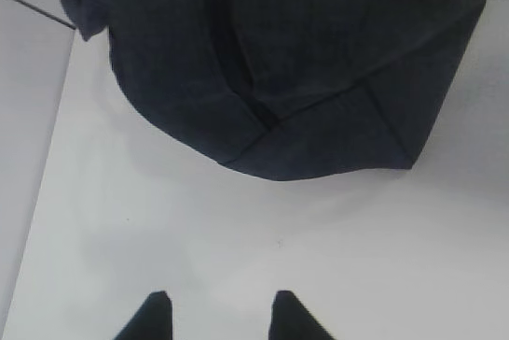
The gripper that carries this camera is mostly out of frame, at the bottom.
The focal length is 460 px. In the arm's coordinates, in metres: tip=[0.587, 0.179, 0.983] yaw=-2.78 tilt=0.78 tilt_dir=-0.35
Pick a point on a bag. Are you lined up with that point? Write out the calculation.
Bag: at (285, 78)
Spot straight below the gripper: (414, 286)
Error right in the image ≈ -0.004 m
Error up in the image ≈ 0.083 m
Image right, in the arm's axes = (cos(yaw), sin(yaw)) = (cos(-2.78), sin(-2.78)) = (-0.935, -0.354)
Image up, in the arm's axes = (-sin(yaw), cos(yaw)) = (0.354, -0.935)
Move = error right · image right + error up · image up = -0.004 · (-0.935, -0.354) + 0.083 · (0.354, -0.935) = (0.033, -0.076) m
New position = tip + move = (0.587, 0.179) + (0.033, -0.076) = (0.620, 0.103) m
Length of the move = √(0.033² + (-0.076)²) = 0.083 m
Lined up (within 0.02 m)? 0.083 ≥ 0.02, so no
